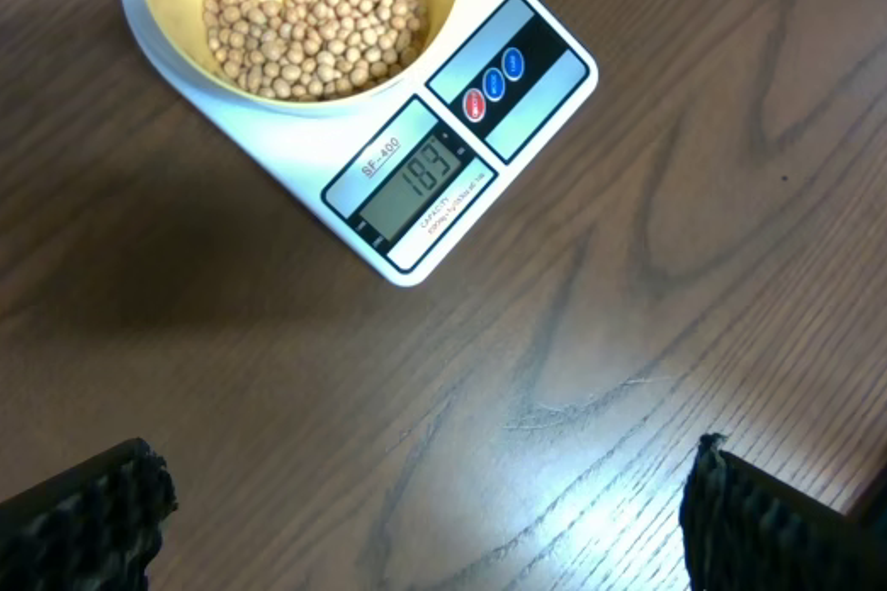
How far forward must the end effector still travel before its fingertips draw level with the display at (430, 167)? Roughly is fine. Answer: roughly 19 centimetres
